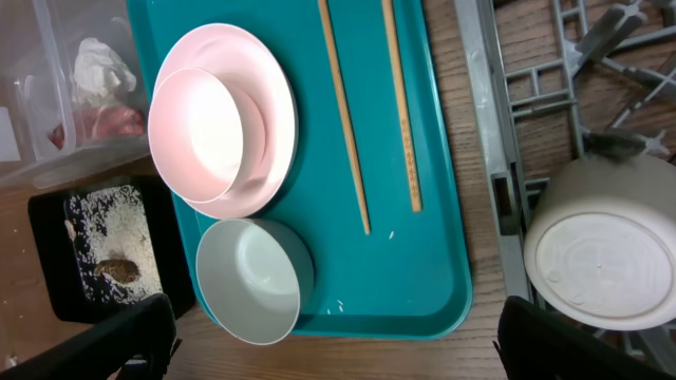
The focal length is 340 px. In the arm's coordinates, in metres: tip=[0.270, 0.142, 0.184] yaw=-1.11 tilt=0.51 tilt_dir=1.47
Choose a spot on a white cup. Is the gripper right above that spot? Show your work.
White cup: pixel (602, 259)
Going straight down, the gripper lands at: (441, 197)
Error right in the image ~ 0.078 m
Error up in the image ~ 0.002 m
Image right, in the arm's axes = (cos(yaw), sin(yaw)) = (cos(-1.11), sin(-1.11)) = (0.445, -0.896)
Image up, in the arm's axes = (-sin(yaw), cos(yaw)) = (0.896, 0.445)
Move = error right * image right + error up * image up = 0.078 * (0.445, -0.896) + 0.002 * (0.896, 0.445) = (0.037, -0.069) m
Target = tip + move = (0.270, 0.142) + (0.037, -0.069) = (0.307, 0.073) m
Distance to move = sqrt(0.037**2 + (-0.069)**2) = 0.078 m
Lined up (within 0.02 m)? 0.078 >= 0.02, so no
